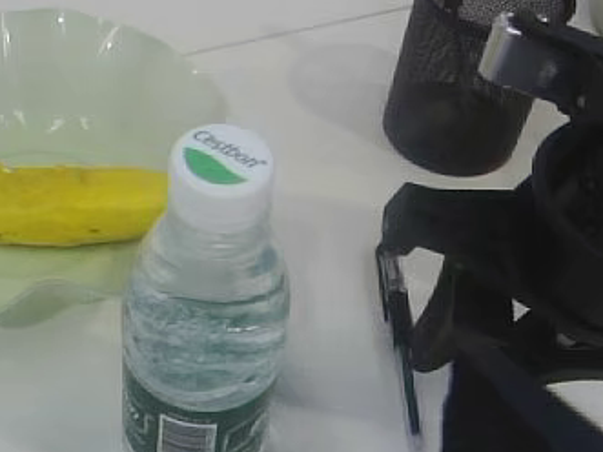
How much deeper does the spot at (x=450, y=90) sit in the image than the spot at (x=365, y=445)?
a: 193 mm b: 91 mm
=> b
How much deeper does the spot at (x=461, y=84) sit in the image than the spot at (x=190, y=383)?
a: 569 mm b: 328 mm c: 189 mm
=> c
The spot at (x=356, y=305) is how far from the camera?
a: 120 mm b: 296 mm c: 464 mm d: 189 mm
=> c
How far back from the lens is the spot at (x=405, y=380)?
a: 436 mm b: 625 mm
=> a
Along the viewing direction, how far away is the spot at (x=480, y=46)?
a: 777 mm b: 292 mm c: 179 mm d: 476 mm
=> d
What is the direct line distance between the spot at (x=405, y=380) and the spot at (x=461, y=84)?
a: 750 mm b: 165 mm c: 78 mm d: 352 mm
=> b
